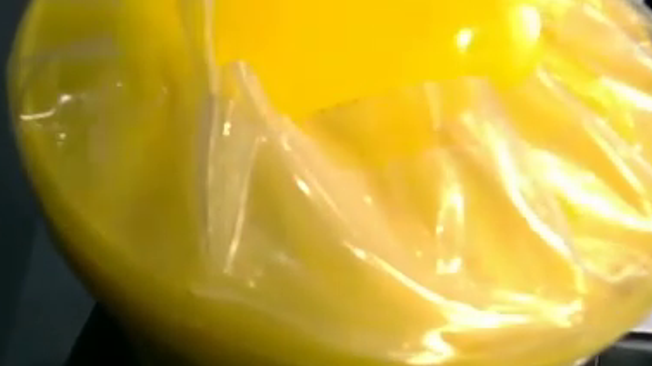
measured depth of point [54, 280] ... 25.8 cm
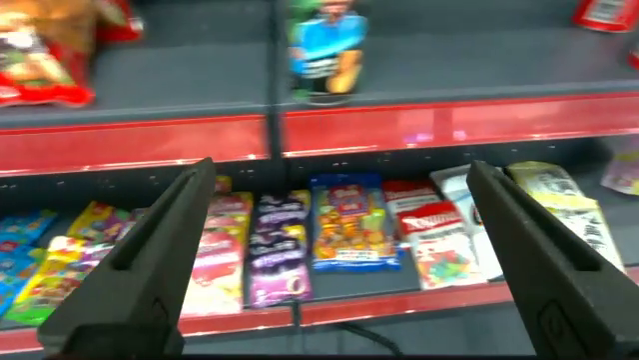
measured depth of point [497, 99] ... 30.0 cm
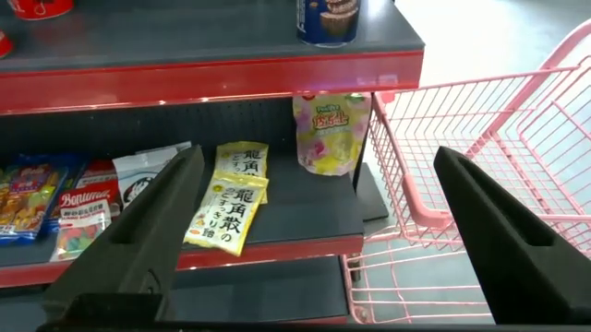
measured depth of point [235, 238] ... 60.9 cm
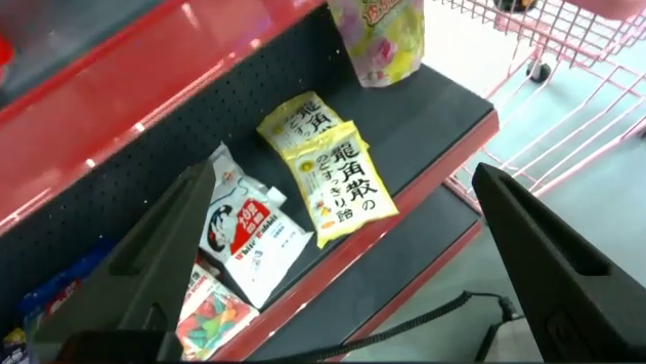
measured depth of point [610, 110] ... 103.5 cm
